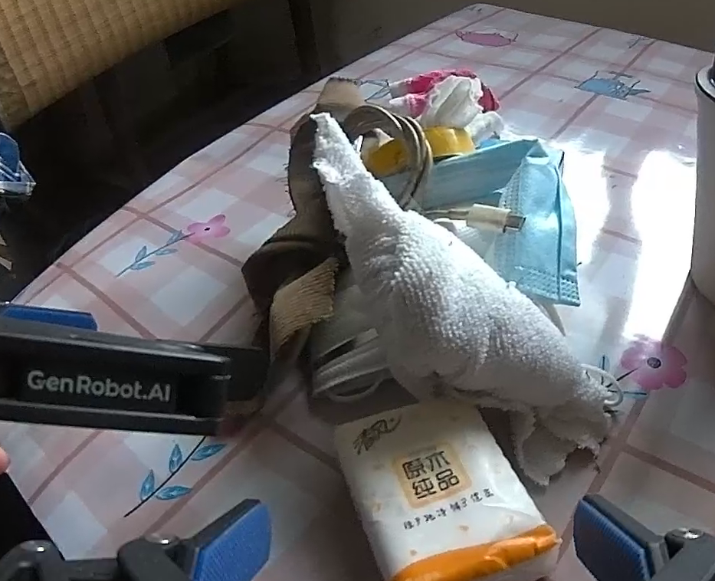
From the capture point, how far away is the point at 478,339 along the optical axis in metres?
0.177

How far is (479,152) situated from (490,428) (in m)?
0.117

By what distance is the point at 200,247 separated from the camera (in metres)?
0.307

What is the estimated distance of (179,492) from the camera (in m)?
0.206

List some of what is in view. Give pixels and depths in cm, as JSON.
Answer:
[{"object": "blue face mask", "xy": [533, 228], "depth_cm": 22.6}, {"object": "white towel", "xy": [450, 291], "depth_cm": 17.9}, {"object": "tissue pack", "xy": [442, 497], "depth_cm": 16.5}]

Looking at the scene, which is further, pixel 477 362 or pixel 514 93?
pixel 514 93

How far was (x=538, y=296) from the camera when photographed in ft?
0.711

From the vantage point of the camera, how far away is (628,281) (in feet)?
0.801

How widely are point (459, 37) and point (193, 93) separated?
105.1 cm

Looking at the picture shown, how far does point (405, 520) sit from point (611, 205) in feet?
0.671

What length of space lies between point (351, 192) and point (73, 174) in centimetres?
108.4

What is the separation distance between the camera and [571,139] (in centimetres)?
33.4

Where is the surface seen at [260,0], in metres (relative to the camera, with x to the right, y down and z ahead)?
(-0.247, -0.701, 1.240)

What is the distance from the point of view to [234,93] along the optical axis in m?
1.430

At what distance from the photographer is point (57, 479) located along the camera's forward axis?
0.218 m

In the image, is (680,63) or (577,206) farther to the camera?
(680,63)

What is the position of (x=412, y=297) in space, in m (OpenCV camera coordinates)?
(0.017, 0.002, 0.179)

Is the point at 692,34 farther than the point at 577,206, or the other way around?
the point at 692,34
